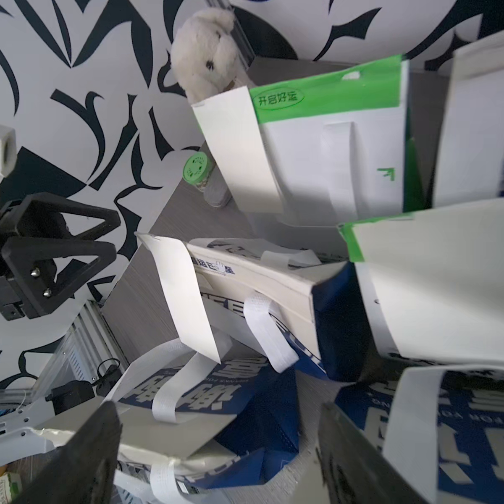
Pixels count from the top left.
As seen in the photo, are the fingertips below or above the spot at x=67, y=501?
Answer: Above.
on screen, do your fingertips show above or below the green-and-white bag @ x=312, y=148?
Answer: Below.
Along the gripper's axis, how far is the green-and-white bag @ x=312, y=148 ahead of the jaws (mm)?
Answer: Around 218 millimeters.
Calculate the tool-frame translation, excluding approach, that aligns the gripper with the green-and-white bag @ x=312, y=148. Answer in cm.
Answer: Right by 7.9 centimeters and up by 5.3 centimeters.
